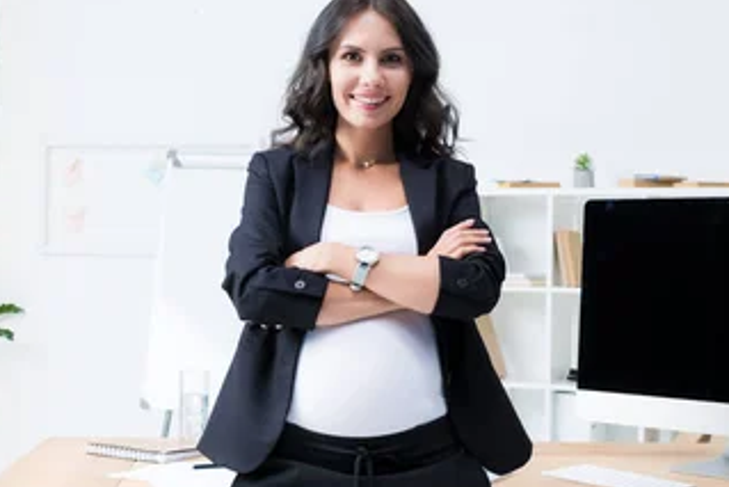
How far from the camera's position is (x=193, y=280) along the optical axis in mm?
3499

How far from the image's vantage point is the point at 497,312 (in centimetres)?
489

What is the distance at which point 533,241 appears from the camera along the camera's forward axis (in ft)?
15.6

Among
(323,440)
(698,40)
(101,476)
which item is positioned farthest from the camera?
(698,40)

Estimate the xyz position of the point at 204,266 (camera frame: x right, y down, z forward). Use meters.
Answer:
(-0.48, 0.07, 3.55)

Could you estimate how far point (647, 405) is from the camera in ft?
7.59

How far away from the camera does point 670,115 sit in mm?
4658

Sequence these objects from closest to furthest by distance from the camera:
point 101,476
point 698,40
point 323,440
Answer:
point 323,440 < point 101,476 < point 698,40

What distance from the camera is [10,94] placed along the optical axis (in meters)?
5.26

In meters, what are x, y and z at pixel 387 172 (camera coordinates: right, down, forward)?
(0.04, -0.12, 2.01)

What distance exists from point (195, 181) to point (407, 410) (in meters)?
2.06

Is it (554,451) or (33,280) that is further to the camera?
(33,280)

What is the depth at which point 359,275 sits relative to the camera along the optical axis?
1803 mm

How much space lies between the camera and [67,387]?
5214mm

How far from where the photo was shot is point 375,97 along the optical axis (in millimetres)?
1917

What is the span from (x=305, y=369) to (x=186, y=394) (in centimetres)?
64

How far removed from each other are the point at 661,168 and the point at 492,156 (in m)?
0.67

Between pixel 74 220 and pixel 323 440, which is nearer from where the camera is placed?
pixel 323 440

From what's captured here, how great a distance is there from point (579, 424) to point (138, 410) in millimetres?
1881

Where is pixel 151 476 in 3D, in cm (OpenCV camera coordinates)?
(-38, 41, 210)

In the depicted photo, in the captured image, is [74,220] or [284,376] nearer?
[284,376]

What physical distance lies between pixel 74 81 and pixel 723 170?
2.78 meters

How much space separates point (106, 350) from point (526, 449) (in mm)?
3559
